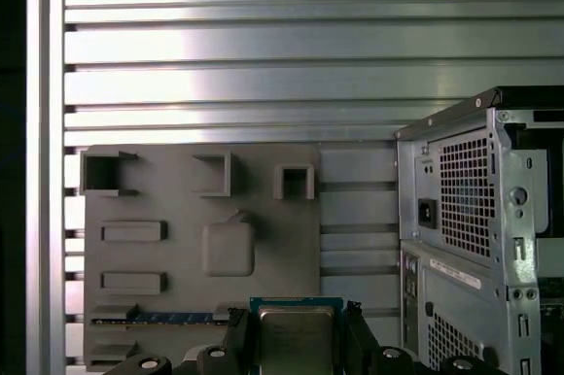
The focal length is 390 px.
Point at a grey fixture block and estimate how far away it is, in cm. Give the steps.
Position in the image: (122, 283)
Opposite edges: (101, 283), (163, 283)
Span in the image = 163 - 101 = 62 px
Physical span ≈ 5.8 cm
Depth = focal length × physical span / span in the image = 390 × 5.8 / 62 = 36.5 cm
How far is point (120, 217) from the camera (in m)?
0.359
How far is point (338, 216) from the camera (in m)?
0.364
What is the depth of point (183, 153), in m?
0.362
